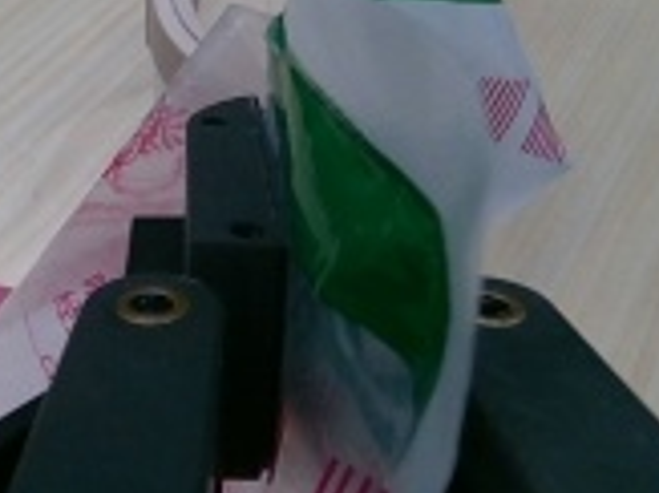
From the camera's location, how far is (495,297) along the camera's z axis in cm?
8.3

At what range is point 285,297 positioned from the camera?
0.273 feet

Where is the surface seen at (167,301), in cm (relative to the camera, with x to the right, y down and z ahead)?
(-1.4, 0.5, 7.7)

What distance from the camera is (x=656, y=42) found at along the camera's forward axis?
1.183 feet

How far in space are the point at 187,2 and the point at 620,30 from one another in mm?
220

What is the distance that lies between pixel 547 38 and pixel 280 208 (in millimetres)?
291

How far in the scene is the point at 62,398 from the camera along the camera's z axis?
0.064m

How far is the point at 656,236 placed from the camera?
0.300 meters

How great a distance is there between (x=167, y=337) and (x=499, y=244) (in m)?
0.228

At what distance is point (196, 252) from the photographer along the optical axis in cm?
8.3

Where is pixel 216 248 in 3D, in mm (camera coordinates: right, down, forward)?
(-11, 0, 83)

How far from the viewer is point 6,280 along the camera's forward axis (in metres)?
0.255

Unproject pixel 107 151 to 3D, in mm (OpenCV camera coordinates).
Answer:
(-76, -32, 290)

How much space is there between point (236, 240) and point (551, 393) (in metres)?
0.031

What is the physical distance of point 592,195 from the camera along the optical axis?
0.307 m

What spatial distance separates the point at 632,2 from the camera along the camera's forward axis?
14.74 inches

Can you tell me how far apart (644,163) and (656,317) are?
0.064 m
